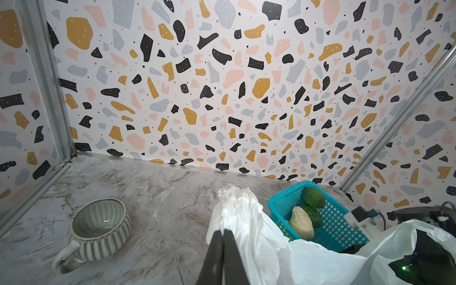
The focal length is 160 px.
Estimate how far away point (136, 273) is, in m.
0.32
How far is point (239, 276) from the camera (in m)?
0.06
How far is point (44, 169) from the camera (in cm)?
46.6
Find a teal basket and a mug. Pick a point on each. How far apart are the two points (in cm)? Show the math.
Teal basket: at (336, 235), depth: about 51.6 cm
Mug: at (100, 225), depth: about 35.0 cm
Offset across the image: about 64.1 cm
Depth offset = 51.6 - 35.0 = 16.6 cm
Total distance = sqrt(offset across the image^2 + depth offset^2) = sqrt(64.1^2 + 16.6^2) = 66.2 cm
